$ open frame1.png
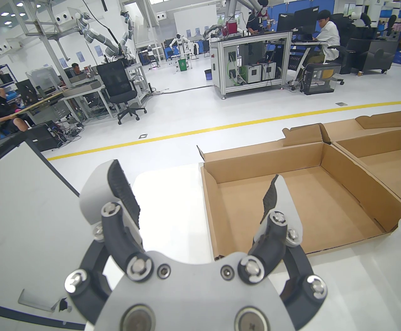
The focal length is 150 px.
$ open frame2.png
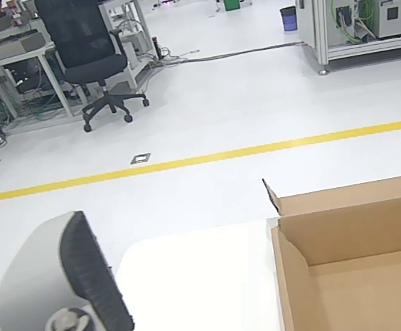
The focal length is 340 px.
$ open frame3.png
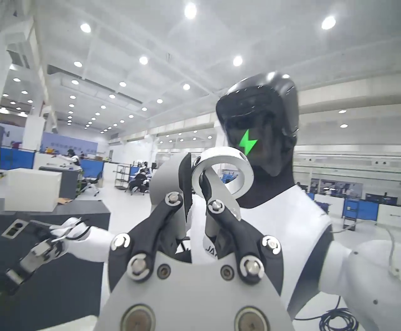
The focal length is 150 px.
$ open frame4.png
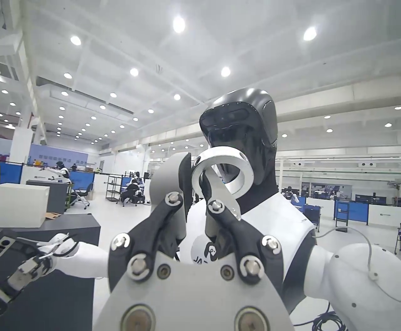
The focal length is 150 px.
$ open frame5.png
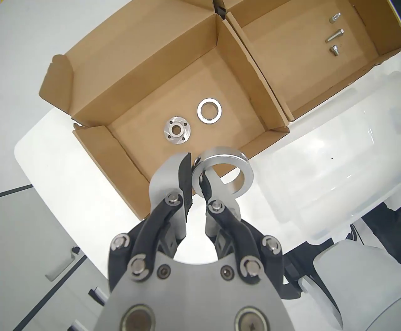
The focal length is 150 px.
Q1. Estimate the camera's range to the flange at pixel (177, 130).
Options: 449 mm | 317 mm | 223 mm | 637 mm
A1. 317 mm

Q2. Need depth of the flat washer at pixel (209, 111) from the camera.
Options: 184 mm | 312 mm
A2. 312 mm

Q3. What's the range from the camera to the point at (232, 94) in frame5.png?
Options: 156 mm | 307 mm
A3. 307 mm

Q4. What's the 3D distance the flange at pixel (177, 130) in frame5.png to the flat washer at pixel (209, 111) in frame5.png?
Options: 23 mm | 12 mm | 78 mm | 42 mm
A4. 78 mm

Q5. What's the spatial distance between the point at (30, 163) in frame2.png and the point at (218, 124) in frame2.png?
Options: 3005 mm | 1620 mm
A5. 1620 mm

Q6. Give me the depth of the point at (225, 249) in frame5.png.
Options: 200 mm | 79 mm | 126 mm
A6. 79 mm

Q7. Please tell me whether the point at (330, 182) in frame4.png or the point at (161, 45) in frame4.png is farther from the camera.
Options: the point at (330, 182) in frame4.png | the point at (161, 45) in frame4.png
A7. the point at (330, 182) in frame4.png

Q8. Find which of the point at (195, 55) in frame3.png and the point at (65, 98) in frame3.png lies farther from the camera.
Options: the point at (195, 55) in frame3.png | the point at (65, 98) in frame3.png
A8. the point at (65, 98) in frame3.png

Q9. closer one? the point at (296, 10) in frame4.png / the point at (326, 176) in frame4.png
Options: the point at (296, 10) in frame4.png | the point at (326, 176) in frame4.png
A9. the point at (296, 10) in frame4.png

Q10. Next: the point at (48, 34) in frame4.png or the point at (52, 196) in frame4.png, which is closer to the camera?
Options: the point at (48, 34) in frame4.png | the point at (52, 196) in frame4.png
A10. the point at (52, 196) in frame4.png

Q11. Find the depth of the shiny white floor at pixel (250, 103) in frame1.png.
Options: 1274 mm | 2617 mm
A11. 2617 mm

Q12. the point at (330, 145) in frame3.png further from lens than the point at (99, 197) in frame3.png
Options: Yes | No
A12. Yes

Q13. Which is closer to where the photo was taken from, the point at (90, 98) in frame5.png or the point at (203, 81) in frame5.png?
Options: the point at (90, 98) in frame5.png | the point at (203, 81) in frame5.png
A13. the point at (90, 98) in frame5.png

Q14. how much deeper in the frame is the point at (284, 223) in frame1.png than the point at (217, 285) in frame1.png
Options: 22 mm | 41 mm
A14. 22 mm

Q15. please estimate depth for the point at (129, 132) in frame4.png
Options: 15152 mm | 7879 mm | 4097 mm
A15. 7879 mm

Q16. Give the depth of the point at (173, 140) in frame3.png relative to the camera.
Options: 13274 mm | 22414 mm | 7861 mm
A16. 7861 mm

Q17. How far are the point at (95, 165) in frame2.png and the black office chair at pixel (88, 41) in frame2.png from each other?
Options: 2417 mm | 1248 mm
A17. 1248 mm

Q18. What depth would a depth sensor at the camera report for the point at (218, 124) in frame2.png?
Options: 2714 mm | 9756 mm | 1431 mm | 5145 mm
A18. 2714 mm

